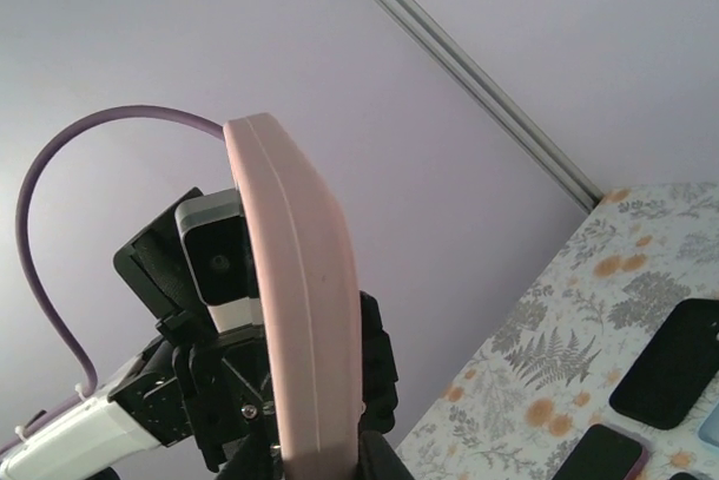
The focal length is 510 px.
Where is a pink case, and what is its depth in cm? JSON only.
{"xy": [301, 243], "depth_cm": 6.5}
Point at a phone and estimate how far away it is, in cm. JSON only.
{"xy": [599, 469], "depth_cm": 50.0}
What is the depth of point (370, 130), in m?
0.812
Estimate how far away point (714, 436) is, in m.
0.439
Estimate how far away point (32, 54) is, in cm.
72.3
